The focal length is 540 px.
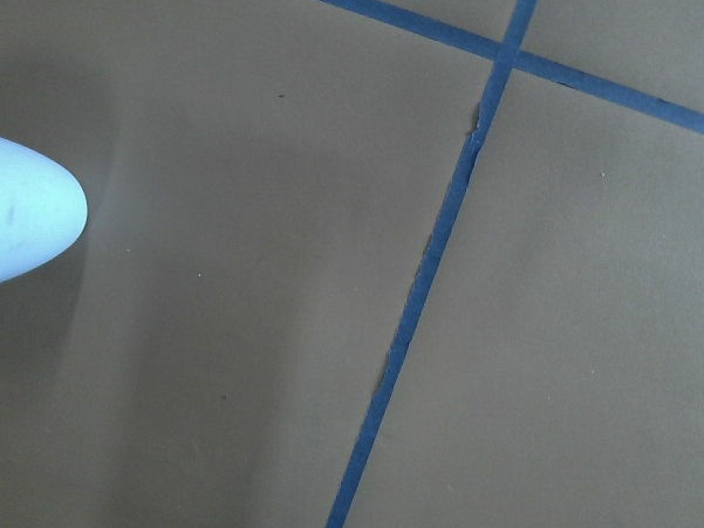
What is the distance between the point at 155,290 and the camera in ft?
1.024

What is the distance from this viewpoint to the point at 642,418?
1.028 ft

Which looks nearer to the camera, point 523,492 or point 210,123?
point 210,123

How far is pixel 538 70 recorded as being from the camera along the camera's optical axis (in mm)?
291

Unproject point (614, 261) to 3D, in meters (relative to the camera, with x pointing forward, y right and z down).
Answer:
(0.302, 0.147, -0.001)

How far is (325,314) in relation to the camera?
12.23 inches

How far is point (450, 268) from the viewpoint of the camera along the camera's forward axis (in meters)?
0.306

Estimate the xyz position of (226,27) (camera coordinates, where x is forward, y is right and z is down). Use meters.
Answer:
(0.293, -0.068, -0.129)

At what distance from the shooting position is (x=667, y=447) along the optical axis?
31.5 cm

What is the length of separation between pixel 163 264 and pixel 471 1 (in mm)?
223

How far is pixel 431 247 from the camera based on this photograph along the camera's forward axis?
11.98 inches

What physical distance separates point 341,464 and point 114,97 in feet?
0.806

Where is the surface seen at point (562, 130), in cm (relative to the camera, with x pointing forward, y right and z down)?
(29.4, 11.5, -7.3)

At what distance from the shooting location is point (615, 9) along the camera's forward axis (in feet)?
0.937

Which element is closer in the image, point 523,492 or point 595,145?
point 595,145

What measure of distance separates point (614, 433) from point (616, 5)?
0.239m

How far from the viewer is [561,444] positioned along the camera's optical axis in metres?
0.316

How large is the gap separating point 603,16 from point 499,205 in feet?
0.373

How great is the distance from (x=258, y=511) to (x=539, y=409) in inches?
6.96

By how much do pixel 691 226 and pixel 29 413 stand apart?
0.396m
